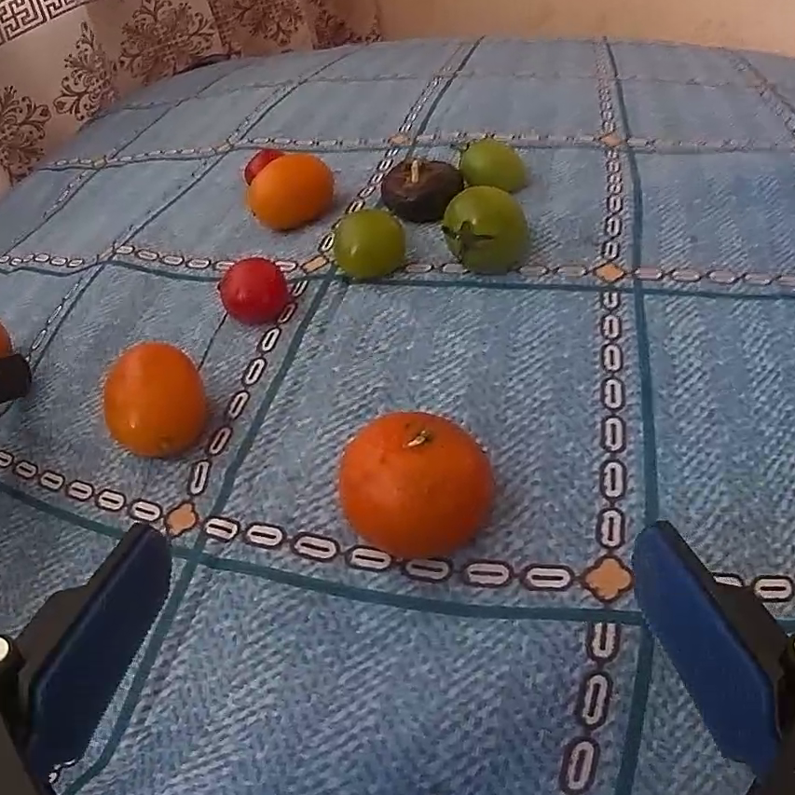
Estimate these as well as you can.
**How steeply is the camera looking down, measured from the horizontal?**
About 48°

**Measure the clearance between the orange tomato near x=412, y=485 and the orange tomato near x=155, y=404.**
About 0.059 meters

